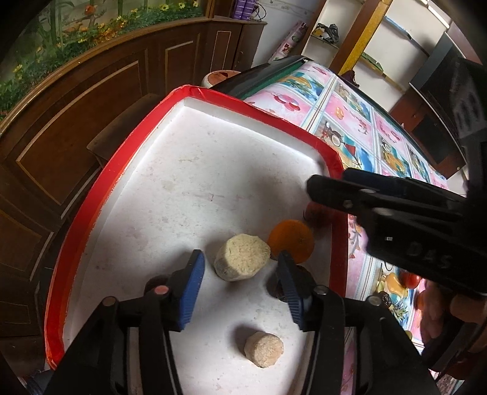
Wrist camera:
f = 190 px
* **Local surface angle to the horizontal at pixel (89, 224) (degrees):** 80
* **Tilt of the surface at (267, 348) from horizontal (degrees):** 1
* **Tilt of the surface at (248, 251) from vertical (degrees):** 87
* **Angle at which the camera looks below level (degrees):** 59
